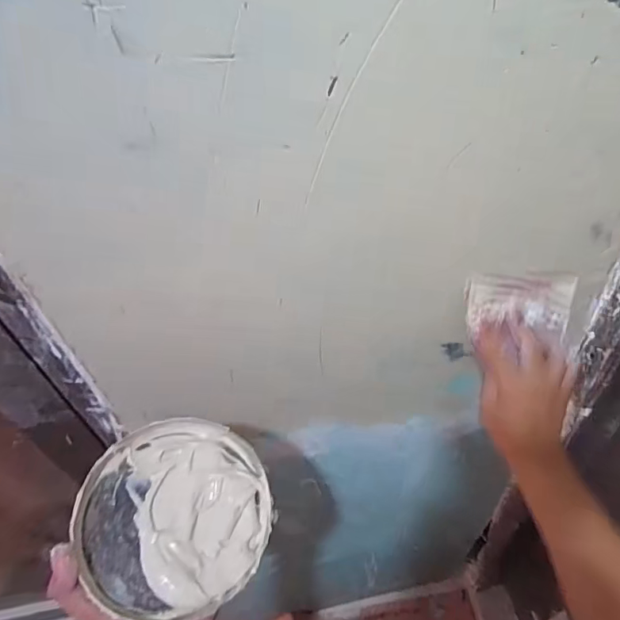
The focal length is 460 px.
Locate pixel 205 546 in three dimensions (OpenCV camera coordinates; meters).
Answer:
(-0.082, 0.191, 0.399)

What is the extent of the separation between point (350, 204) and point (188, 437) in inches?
10.25

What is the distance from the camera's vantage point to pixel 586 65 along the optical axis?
0.308 m

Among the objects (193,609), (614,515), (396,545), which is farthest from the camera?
(396,545)

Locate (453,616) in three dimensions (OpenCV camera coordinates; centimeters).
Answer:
(39.3, 81.9, 125.0)

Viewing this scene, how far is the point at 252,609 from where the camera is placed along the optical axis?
132.1 cm

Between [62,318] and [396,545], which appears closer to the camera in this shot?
[62,318]

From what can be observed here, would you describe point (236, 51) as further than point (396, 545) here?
No

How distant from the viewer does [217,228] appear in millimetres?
388

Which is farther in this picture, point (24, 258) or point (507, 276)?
point (507, 276)

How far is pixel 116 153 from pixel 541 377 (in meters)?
0.426

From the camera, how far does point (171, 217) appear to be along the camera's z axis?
14.87 inches

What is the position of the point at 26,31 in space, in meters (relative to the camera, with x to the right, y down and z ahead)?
(-0.160, -0.160, 0.274)

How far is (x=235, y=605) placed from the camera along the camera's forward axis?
4.338 ft

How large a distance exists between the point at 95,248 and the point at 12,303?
0.289ft

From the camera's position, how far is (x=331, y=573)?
112.5cm

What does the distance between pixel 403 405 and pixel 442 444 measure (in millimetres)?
124

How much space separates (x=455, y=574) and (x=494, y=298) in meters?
1.125

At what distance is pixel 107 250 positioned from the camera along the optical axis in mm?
403

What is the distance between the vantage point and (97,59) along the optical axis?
28.8 cm

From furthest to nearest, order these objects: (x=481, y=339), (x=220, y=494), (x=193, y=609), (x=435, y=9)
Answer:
(x=481, y=339)
(x=220, y=494)
(x=193, y=609)
(x=435, y=9)

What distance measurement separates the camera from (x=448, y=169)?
14.23 inches

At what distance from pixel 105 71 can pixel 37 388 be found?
14.18 inches
